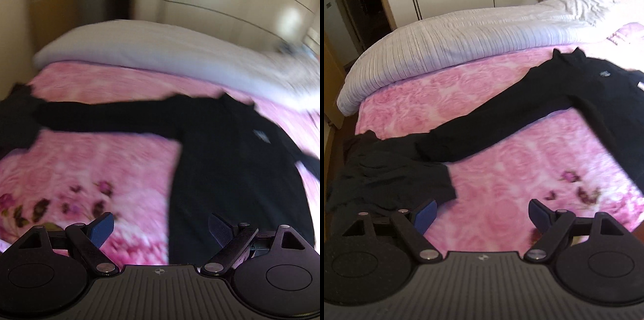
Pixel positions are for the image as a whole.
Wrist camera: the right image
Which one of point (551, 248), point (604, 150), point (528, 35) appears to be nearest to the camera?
point (551, 248)

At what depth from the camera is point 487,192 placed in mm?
391

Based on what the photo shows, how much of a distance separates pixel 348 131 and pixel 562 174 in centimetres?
169.4

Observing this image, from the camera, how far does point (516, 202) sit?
14.70 inches

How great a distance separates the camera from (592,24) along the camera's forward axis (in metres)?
0.743

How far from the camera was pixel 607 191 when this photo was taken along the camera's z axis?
367mm

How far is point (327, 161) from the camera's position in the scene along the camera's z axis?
1.166 m

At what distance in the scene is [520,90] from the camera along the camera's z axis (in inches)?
22.06

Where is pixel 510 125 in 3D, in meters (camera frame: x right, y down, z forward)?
(0.069, -0.091, 0.477)

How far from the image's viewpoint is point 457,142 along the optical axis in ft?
1.432

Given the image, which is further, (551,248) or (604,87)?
(604,87)

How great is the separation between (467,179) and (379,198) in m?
0.198

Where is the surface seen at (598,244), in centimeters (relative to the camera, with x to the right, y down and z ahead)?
(4.8, 3.5, 6.1)

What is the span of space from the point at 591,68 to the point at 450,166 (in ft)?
2.354

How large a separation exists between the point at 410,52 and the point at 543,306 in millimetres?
786

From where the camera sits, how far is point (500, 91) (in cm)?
58.3

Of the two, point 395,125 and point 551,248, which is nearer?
point 551,248
